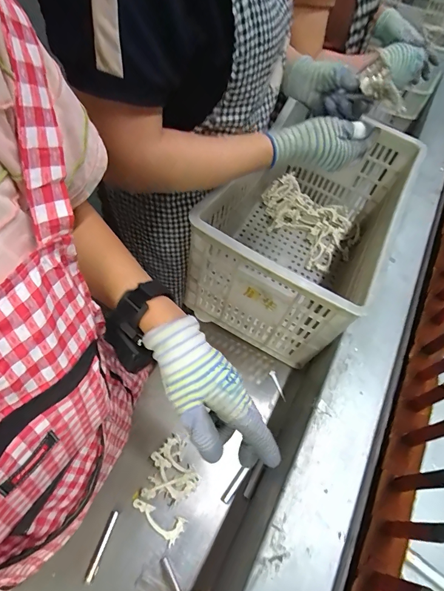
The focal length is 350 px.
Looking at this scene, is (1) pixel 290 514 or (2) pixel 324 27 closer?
(1) pixel 290 514

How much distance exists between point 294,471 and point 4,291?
39.3cm

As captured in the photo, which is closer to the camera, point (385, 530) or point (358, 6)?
point (385, 530)

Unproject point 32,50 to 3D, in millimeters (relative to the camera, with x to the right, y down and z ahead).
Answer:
(-119, -154, 226)

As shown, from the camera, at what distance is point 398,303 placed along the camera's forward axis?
58.7 cm

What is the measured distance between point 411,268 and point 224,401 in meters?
0.47

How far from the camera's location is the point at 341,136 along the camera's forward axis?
489mm

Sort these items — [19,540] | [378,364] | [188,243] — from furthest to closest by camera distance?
[188,243] > [378,364] > [19,540]

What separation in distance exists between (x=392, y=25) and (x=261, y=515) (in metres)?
1.06

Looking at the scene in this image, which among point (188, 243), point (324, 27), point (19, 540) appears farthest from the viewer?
point (324, 27)

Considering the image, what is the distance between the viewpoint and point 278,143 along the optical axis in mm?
488

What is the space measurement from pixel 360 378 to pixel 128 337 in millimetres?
344

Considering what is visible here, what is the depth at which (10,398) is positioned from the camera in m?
0.26

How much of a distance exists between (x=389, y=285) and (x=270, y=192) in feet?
1.32

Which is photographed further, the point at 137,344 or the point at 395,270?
the point at 395,270

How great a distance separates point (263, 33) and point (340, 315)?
1.230 ft

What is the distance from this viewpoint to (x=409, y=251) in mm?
642

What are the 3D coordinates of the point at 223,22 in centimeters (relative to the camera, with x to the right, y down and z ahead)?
(0.2, -28.6, 37.2)

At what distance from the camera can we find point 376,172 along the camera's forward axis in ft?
2.62

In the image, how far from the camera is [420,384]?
1.588 feet

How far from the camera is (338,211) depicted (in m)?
0.88

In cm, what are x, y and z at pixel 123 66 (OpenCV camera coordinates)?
(-9.3, -21.7, 33.8)

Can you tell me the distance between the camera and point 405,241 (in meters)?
0.66
